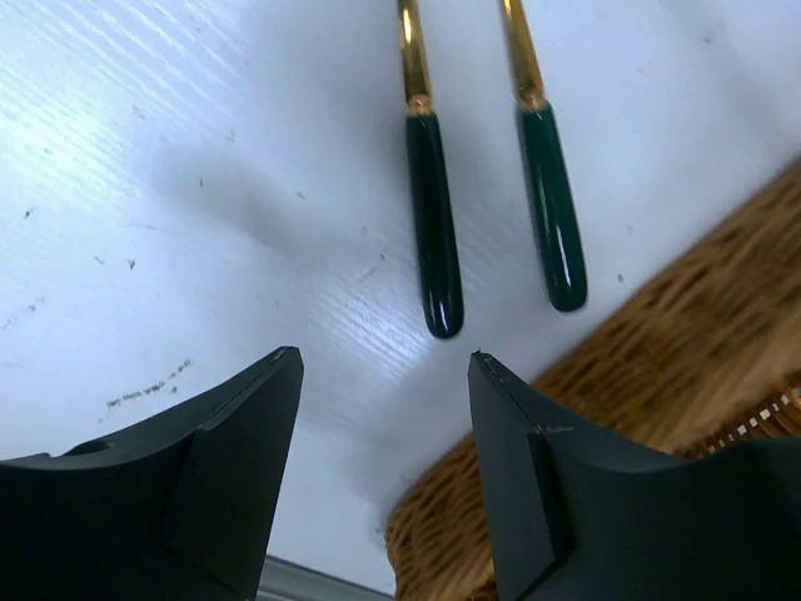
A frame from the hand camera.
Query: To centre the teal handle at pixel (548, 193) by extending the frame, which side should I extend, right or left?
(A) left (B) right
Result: (B) right
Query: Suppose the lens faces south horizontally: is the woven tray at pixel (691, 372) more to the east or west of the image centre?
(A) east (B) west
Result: (B) west
